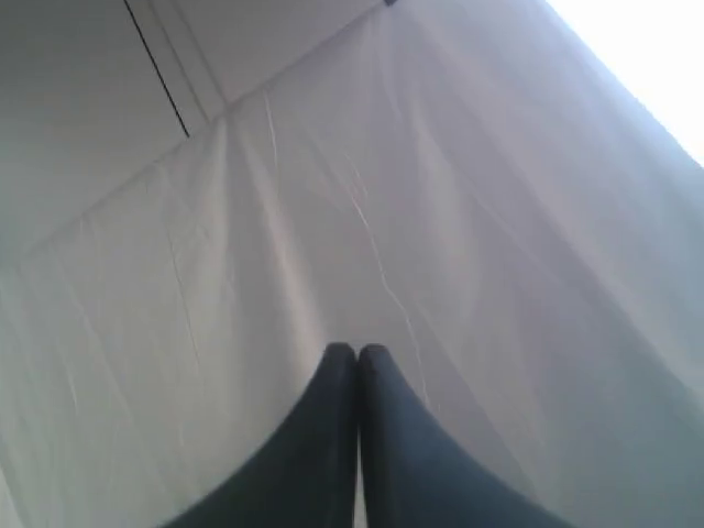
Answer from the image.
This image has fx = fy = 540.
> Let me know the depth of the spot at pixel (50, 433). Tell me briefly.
The spot at pixel (50, 433) sits 38.5cm from the camera.
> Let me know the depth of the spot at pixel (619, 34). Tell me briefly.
The spot at pixel (619, 34) sits 38.7cm from the camera.
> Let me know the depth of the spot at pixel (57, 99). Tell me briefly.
The spot at pixel (57, 99) sits 49.1cm from the camera.
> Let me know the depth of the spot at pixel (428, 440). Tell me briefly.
The spot at pixel (428, 440) sits 7.9cm from the camera.
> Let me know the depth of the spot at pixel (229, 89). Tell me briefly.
The spot at pixel (229, 89) sits 45.8cm from the camera.
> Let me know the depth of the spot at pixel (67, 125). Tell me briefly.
The spot at pixel (67, 125) sits 47.9cm from the camera.
